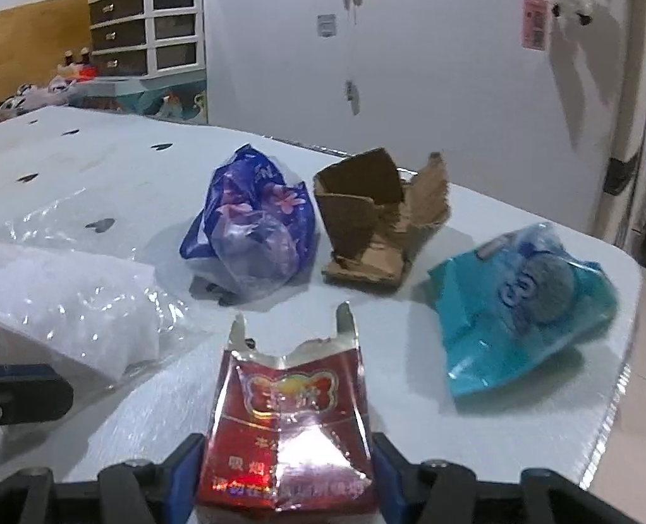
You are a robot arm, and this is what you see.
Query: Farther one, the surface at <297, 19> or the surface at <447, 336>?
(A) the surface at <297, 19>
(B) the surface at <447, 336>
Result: A
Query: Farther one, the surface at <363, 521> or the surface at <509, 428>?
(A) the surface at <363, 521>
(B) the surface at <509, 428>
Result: B
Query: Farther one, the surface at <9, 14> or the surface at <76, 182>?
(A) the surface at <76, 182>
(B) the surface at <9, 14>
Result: B
